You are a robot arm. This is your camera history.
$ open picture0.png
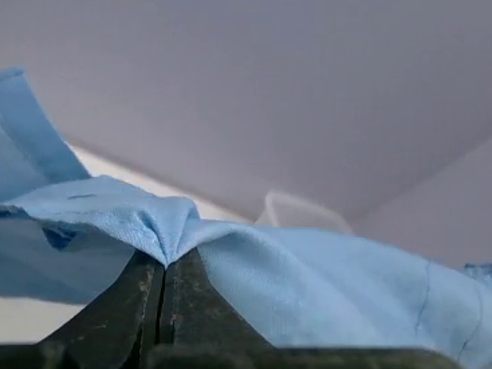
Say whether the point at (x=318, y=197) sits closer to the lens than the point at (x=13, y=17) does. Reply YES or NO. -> NO
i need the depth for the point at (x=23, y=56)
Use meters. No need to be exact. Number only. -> 0.68
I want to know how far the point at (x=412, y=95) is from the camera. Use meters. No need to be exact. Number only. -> 0.87
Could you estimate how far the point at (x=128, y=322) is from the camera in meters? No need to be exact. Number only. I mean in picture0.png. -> 0.08
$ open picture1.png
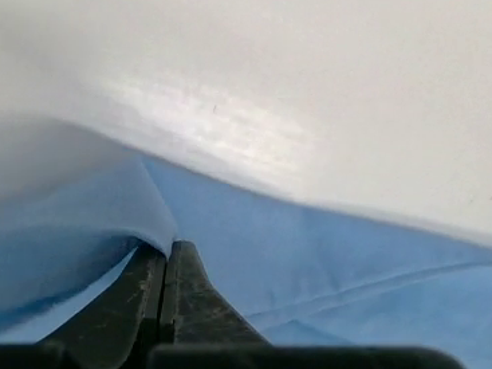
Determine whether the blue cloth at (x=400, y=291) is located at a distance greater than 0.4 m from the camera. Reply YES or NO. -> NO
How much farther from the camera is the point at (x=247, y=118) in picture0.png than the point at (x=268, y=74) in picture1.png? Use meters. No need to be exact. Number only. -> 0.63
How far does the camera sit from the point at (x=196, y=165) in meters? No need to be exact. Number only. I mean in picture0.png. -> 0.92
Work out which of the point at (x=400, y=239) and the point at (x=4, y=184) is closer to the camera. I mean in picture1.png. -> point at (x=4, y=184)
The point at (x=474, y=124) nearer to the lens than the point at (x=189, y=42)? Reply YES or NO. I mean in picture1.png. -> NO
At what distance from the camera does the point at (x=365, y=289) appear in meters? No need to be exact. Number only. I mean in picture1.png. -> 0.27
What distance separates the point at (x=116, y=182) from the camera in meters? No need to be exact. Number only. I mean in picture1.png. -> 0.20
